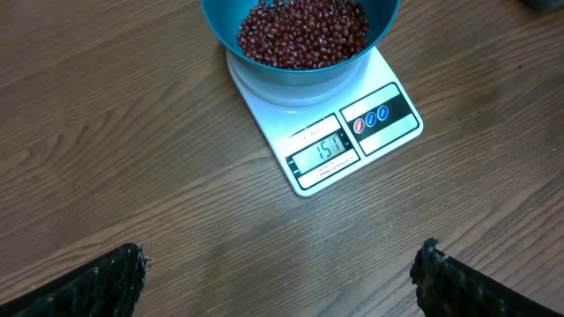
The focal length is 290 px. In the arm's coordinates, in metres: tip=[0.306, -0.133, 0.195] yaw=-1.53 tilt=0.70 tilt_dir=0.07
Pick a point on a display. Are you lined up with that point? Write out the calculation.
Display: at (326, 149)
Where the gripper would land if it went straight down: (286, 239)
Error right in the picture ≈ 0.040 m
Error up in the picture ≈ 0.090 m
Picture right, in the arm's axes = (cos(yaw), sin(yaw)) = (cos(-1.53), sin(-1.53)) = (0.041, -0.999)
Picture up, in the arm's axes = (-sin(yaw), cos(yaw)) = (0.999, 0.041)
Move = error right * picture right + error up * picture up = 0.040 * (0.041, -0.999) + 0.090 * (0.999, 0.041) = (0.092, -0.036) m
Goal = tip + move = (0.306, -0.133) + (0.092, -0.036) = (0.398, -0.169) m
Length of the move = sqrt(0.092^2 + (-0.036)^2) = 0.099 m
Lined up (within 0.02 m)? 0.099 >= 0.02, so no
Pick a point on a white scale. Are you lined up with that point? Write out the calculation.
White scale: at (336, 122)
Where the gripper would land if it went straight down: (286, 239)
Error right in the picture ≈ 0.050 m
Error up in the picture ≈ 0.117 m
Picture right, in the arm's axes = (cos(yaw), sin(yaw)) = (cos(-1.53), sin(-1.53)) = (0.041, -0.999)
Picture up, in the arm's axes = (-sin(yaw), cos(yaw)) = (0.999, 0.041)
Move = error right * picture right + error up * picture up = 0.050 * (0.041, -0.999) + 0.117 * (0.999, 0.041) = (0.119, -0.045) m
Goal = tip + move = (0.306, -0.133) + (0.119, -0.045) = (0.425, -0.178) m
Length of the move = sqrt(0.119^2 + (-0.045)^2) = 0.127 m
Lined up (within 0.02 m)? 0.127 >= 0.02, so no
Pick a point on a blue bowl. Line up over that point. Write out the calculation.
Blue bowl: at (226, 12)
Where the gripper would land if it went straight down: (286, 239)
Error right in the picture ≈ -0.059 m
Error up in the picture ≈ 0.207 m
Picture right, in the arm's axes = (cos(yaw), sin(yaw)) = (cos(-1.53), sin(-1.53)) = (0.041, -0.999)
Picture up, in the arm's axes = (-sin(yaw), cos(yaw)) = (0.999, 0.041)
Move = error right * picture right + error up * picture up = -0.059 * (0.041, -0.999) + 0.207 * (0.999, 0.041) = (0.204, 0.067) m
Goal = tip + move = (0.306, -0.133) + (0.204, 0.067) = (0.510, -0.066) m
Length of the move = sqrt(0.204^2 + 0.067^2) = 0.215 m
Lined up already (within 0.02 m)? 0.215 >= 0.02, so no
